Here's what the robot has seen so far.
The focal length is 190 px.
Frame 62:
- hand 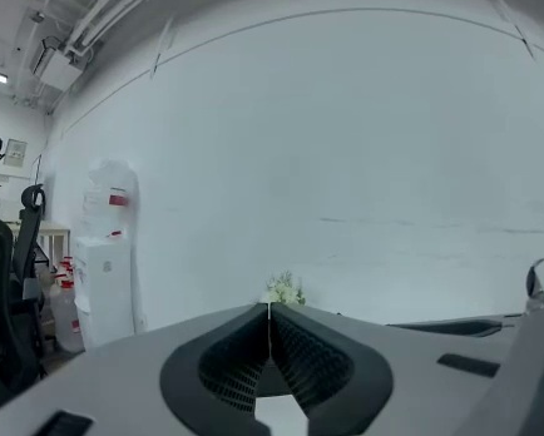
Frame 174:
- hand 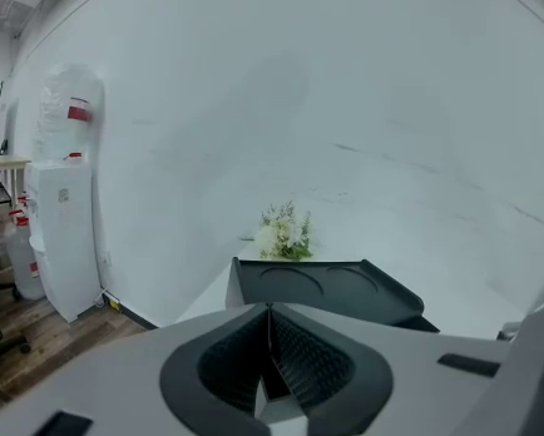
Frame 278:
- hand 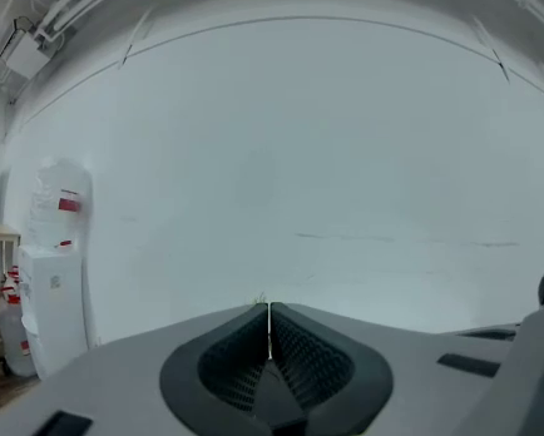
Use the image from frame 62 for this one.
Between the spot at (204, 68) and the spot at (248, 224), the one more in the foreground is the spot at (248, 224).
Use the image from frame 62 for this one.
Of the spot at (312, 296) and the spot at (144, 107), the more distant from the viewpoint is the spot at (144, 107).
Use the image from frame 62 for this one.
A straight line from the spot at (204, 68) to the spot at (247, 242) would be one thousand four millimetres long.
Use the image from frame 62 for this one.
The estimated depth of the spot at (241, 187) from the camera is seven hundred fifty-three millimetres.
